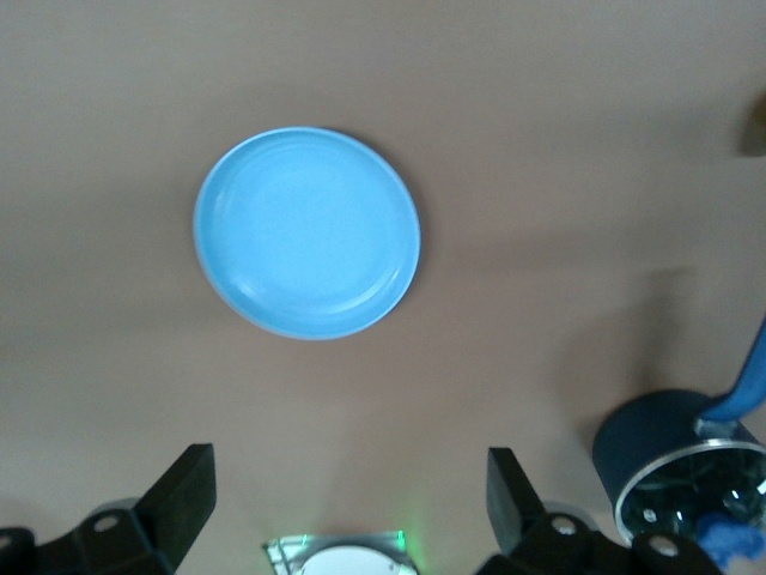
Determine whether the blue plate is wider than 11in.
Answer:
no
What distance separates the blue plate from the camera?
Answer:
about 16.6in
